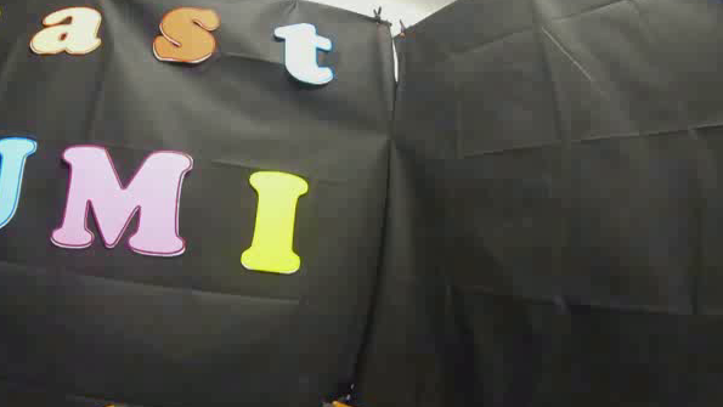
**Out of the point at x=276, y=79 and the point at x=462, y=362, which one is the farther away? Tell me briefly.**
Probably the point at x=276, y=79.

**depth check: the point at x=186, y=226 vs the point at x=519, y=340, which is farther
Tell me briefly.**
It would be the point at x=186, y=226.

**Work out how far the point at x=178, y=299 is from the camera's viewpoint. (in cm) Tell me briefly.**
90.0 centimeters, roughly.

**Please report the distance between the lens and the point at x=524, y=388. (in cm) Tell me briefly.**
It's 71.4 centimeters away.

